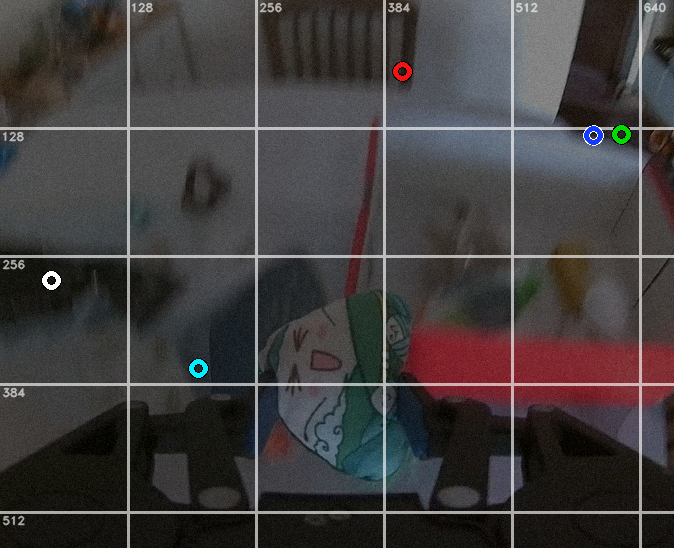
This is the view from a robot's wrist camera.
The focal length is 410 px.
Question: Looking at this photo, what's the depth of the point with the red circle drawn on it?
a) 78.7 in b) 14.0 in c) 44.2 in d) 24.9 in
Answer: c

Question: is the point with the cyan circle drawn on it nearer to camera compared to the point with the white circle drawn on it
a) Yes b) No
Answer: b

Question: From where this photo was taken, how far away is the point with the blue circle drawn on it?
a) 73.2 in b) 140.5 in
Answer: a

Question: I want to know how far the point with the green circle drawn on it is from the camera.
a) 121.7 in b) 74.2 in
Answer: b

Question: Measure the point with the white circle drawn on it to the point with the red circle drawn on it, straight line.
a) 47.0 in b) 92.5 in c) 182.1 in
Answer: a

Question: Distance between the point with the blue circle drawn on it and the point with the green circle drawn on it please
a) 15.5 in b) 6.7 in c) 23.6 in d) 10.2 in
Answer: d

